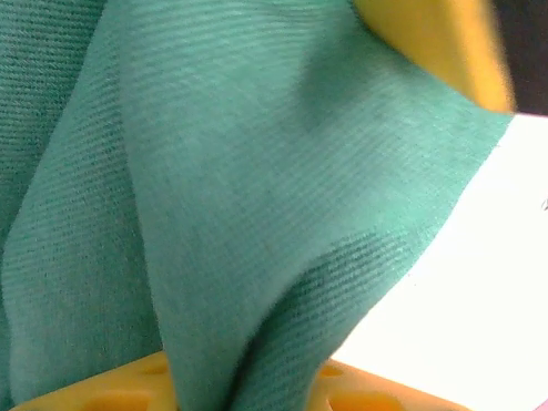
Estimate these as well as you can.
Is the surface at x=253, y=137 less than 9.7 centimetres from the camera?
Yes.
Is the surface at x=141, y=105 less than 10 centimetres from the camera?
Yes.
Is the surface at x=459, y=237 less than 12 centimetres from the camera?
No.
